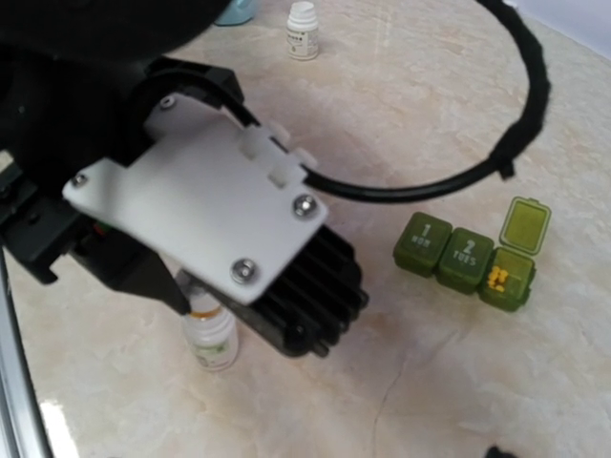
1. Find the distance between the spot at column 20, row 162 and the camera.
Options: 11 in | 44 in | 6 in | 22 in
6 in
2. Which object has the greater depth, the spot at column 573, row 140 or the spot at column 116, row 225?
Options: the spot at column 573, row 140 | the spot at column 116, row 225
the spot at column 573, row 140
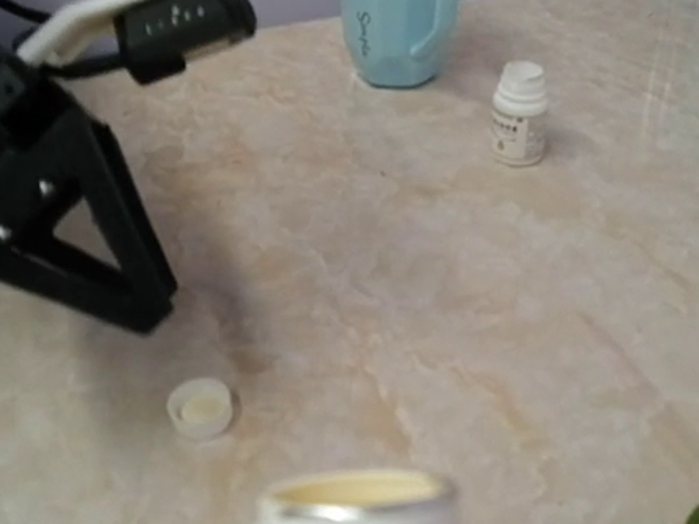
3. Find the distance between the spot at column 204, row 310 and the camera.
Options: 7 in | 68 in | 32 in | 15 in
15 in
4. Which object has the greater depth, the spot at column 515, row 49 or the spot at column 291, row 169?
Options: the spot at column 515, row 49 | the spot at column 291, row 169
the spot at column 515, row 49
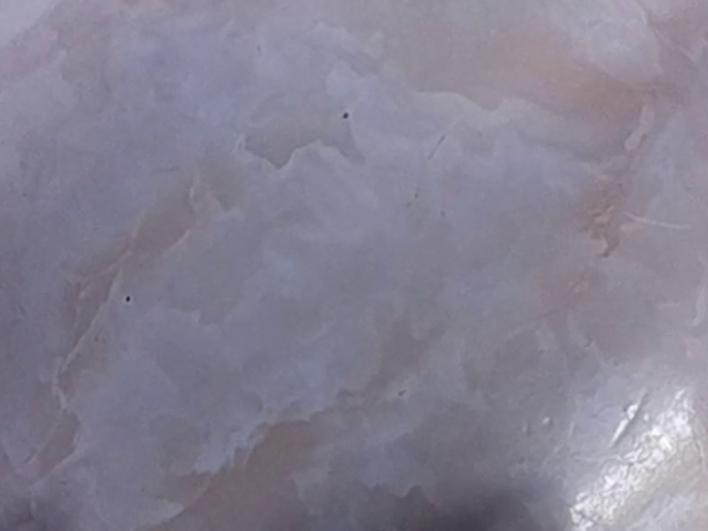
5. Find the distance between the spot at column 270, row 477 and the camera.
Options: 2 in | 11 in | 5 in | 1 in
5 in
